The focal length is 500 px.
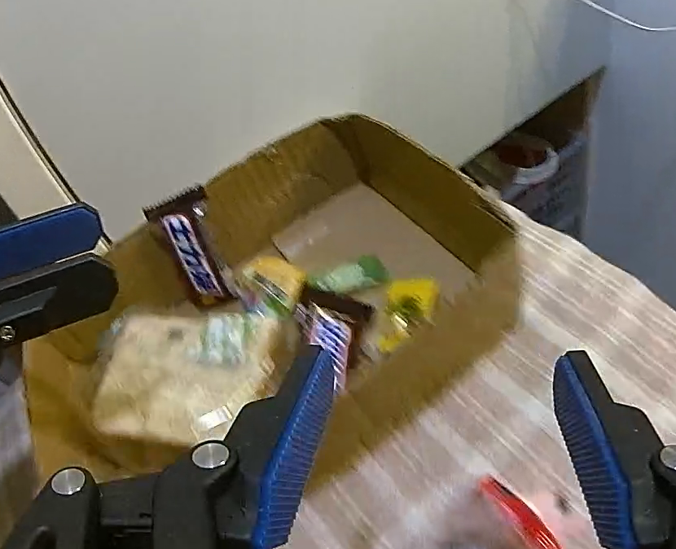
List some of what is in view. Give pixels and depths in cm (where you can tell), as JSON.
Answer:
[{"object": "brown candy bar", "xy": [192, 243], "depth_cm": 29.4}, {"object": "open cardboard box", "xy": [436, 199], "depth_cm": 27.6}, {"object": "pale clear bag", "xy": [176, 378]}]

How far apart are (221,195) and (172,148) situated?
7.3 cm

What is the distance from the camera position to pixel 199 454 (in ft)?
0.270

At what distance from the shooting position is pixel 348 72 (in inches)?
15.47

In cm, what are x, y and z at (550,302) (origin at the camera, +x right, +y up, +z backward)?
(11.2, -1.6, -25.0)

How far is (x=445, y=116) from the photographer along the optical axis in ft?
1.579

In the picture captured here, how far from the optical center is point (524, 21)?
458 millimetres

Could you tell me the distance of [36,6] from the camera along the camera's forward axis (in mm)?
237

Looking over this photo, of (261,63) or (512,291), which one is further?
(261,63)

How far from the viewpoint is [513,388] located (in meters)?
0.229

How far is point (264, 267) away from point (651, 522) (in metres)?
0.266

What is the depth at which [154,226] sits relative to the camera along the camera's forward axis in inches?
11.91

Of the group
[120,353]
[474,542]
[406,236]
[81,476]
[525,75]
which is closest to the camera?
[81,476]

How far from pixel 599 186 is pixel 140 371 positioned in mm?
751

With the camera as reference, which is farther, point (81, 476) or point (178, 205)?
point (178, 205)

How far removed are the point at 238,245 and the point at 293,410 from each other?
9.70 inches

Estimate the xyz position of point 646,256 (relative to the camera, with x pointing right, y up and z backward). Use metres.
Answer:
(0.517, 0.024, -0.733)

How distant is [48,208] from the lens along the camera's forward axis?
0.310 m
